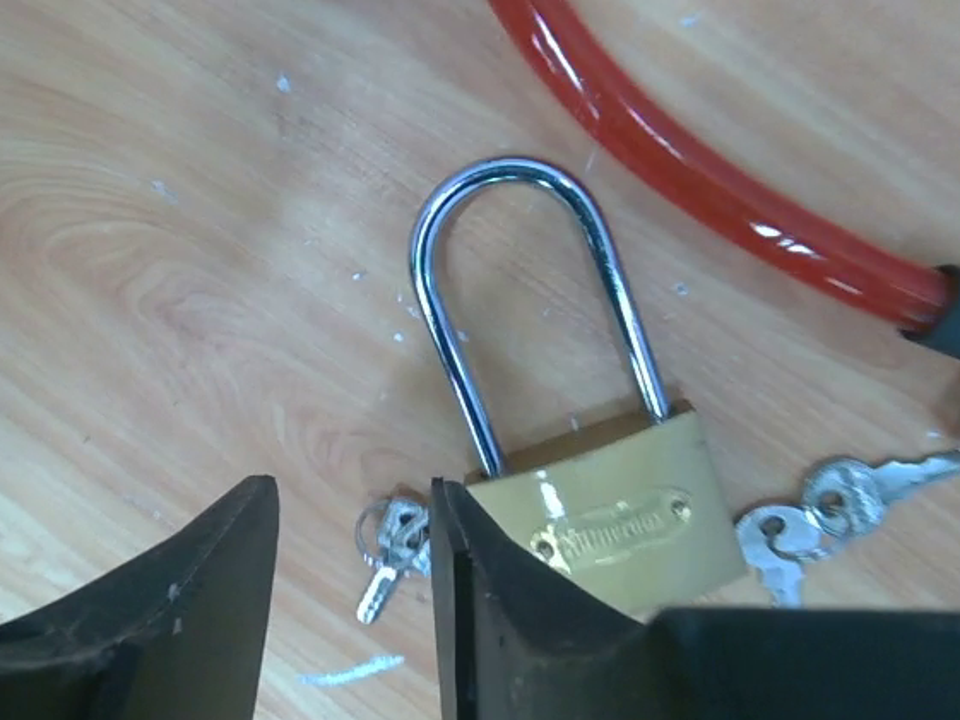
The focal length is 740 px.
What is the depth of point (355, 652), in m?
0.215
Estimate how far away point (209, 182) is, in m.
0.179
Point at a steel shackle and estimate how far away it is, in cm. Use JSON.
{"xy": [512, 170], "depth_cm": 16.7}
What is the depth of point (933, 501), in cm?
17.6
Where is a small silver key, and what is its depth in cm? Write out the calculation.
Pixel: (779, 529)
Edge pixels: (757, 570), (819, 530)
Size in the image = √((819 - 757)² + (570 - 530)²) = 74 px
Actual size ≈ 1.8 cm
Depth = focal length · actual size / size in the image = 740 · 1.8 / 74 = 18.0 cm
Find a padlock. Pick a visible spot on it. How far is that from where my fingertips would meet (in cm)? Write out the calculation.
Where the fingertips would meet: at (346, 495), depth ≈ 14.9 cm
Padlock: at (616, 513), depth ≈ 17.2 cm
Ahead = object depth - fingertip depth = 17.2 - 14.9 = 2.3 cm
Right of the fingertips ≈ 6.2 cm
Down from the fingertips ≈ 0.7 cm
Straight-line distance = √(ahead² + right² + down²) = √(2.3² + 6.2² + 0.7²) = 6.6 cm
